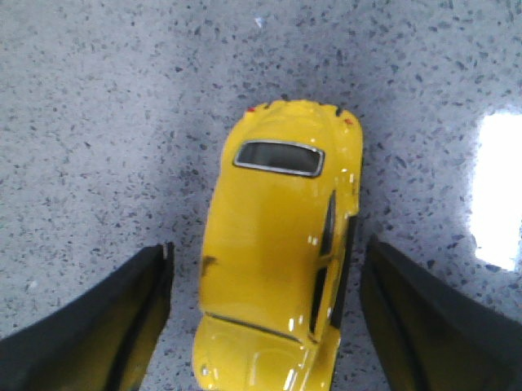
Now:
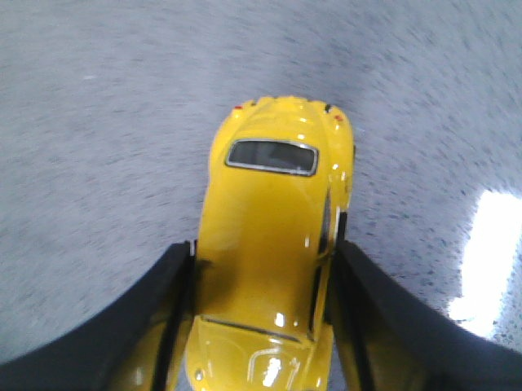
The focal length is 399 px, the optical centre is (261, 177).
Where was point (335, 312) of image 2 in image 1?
on the gripper
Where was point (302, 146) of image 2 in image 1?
moved
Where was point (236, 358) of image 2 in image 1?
moved
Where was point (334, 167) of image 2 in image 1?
moved
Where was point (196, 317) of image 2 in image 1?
moved
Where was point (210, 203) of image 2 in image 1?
moved
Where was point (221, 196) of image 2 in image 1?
moved
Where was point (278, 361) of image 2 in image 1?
moved
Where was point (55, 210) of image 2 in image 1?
out of view
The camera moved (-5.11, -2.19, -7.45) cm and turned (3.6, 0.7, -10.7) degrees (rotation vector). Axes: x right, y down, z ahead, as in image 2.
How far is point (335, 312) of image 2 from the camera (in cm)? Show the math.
Same point in image 1: it moves with the camera, so can't triangulate
Estimated depth ≈ 11.2 cm
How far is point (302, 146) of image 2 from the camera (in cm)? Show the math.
Same point in image 1: it moved, so can't triangulate
Estimated depth ≈ 11.3 cm
